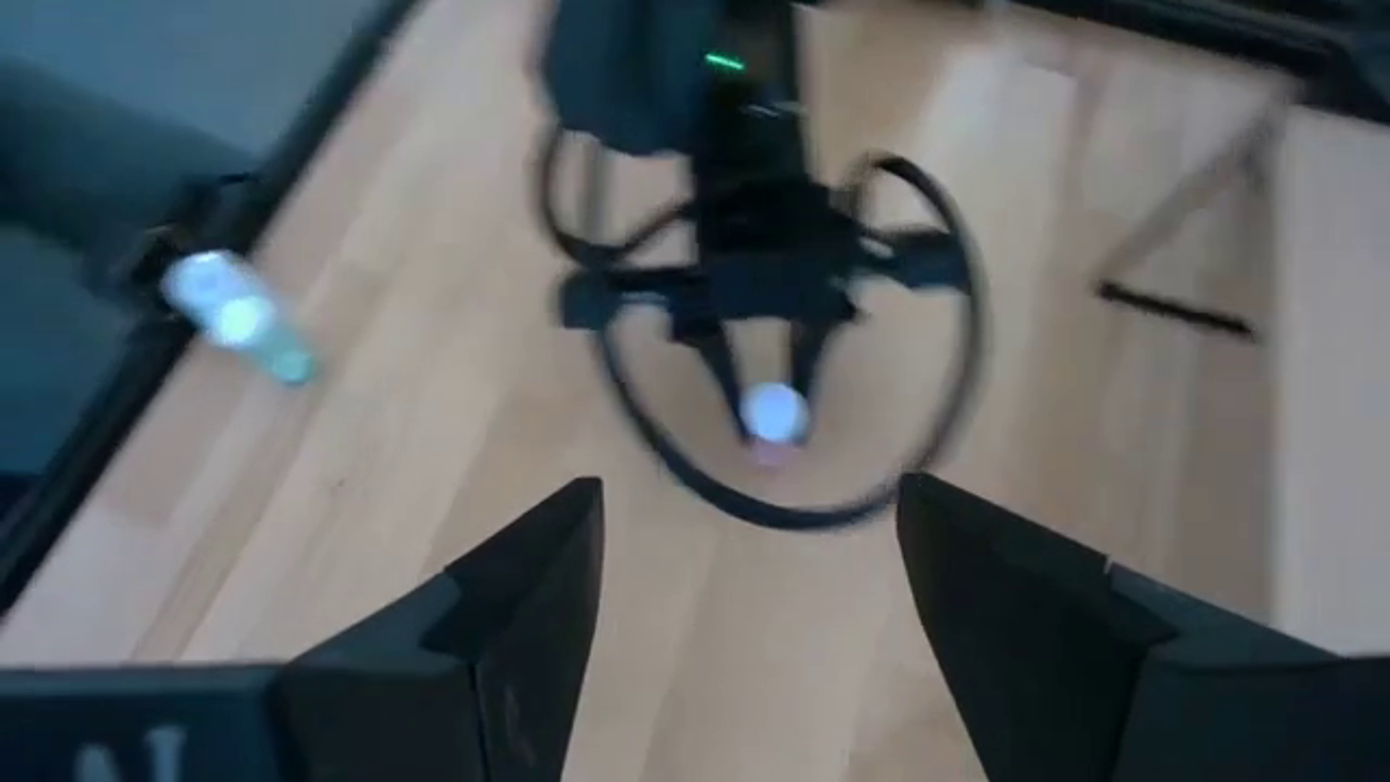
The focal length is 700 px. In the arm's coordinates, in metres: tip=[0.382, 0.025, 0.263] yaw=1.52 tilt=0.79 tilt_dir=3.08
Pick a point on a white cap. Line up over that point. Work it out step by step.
White cap: pixel (774, 413)
Going straight down, the gripper lands at: (712, 643)
Offset right in the picture ≈ 0.027 m
Offset up in the picture ≈ 0.097 m
Picture right, in the arm's axes = (cos(yaw), sin(yaw)) = (cos(1.52), sin(1.52)) = (0.051, 0.999)
Picture up, in the arm's axes = (-sin(yaw), cos(yaw)) = (-0.999, 0.051)
Move = offset right × picture right + offset up × picture up = 0.027 × (0.051, 0.999) + 0.097 × (-0.999, 0.051) = (-0.096, 0.032) m
New position = tip + move = (0.382, 0.025) + (-0.096, 0.032) = (0.286, 0.057) m
Distance to move = √((-0.096)² + 0.032²) = 0.101 m
Lined up to begin with (within 0.02 m)? 0.101 ≥ 0.02, so no
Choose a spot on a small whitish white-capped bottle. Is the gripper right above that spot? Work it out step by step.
Small whitish white-capped bottle: pixel (220, 294)
Going straight down, the gripper lands at: (712, 643)
Offset right in the picture ≈ -0.256 m
Offset up in the picture ≈ 0.163 m
Picture right, in the arm's axes = (cos(yaw), sin(yaw)) = (cos(1.52), sin(1.52)) = (0.051, 0.999)
Picture up, in the arm's axes = (-sin(yaw), cos(yaw)) = (-0.999, 0.051)
Move = offset right × picture right + offset up × picture up = -0.256 × (0.051, 0.999) + 0.163 × (-0.999, 0.051) = (-0.176, -0.247) m
New position = tip + move = (0.382, 0.025) + (-0.176, -0.247) = (0.206, -0.222) m
Distance to move = √((-0.176)² + (-0.247)²) = 0.303 m
Lined up (within 0.02 m)? 0.303 ≥ 0.02, so no
